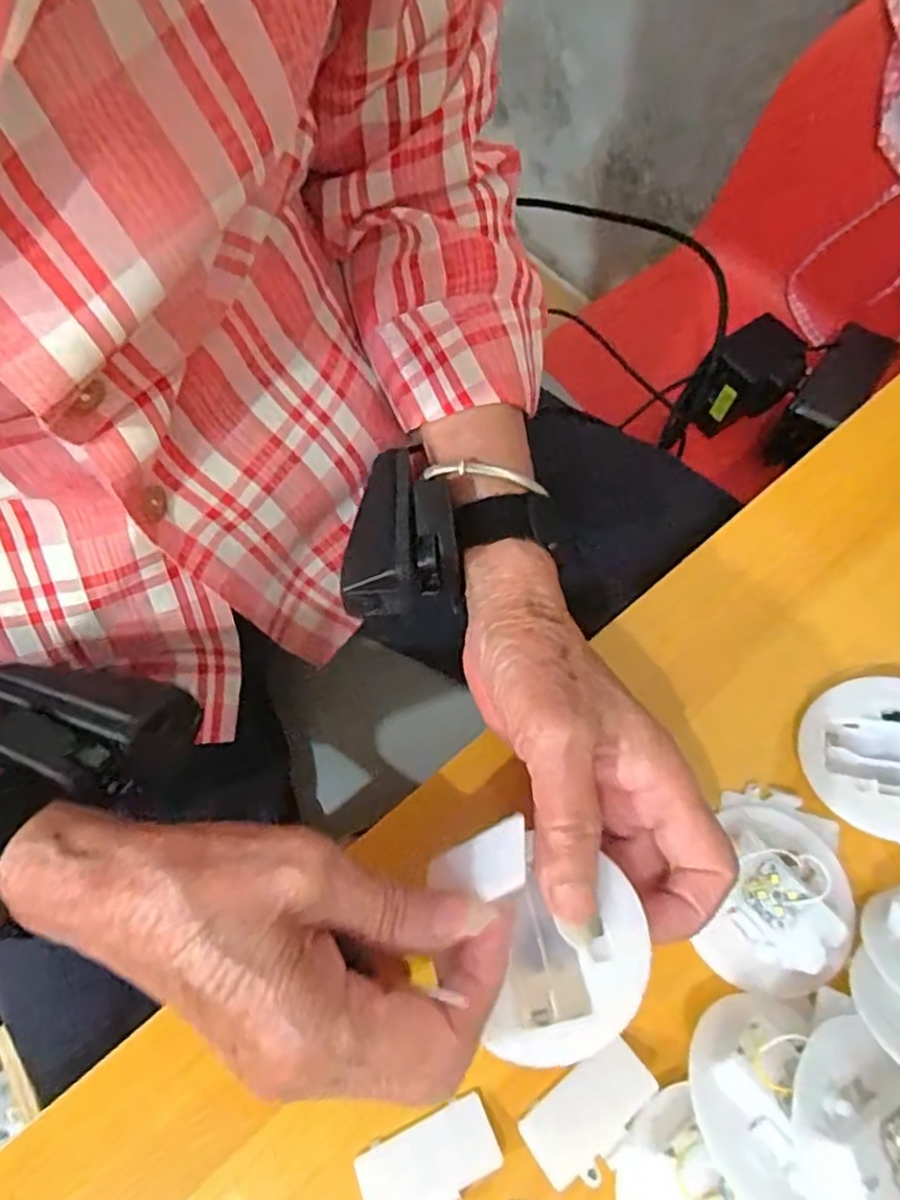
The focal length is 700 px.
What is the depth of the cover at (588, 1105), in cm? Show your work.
Opposite edges: (537, 1164), (643, 1062)
Actual size: about 5.1 cm
Size in the image = sqrt((643 - 537)^2 + (1164 - 1062)^2) = 147 px
Distance from the camera = focal length * actual size / size in the image = 700 * 5.1 / 147 = 24.3 cm
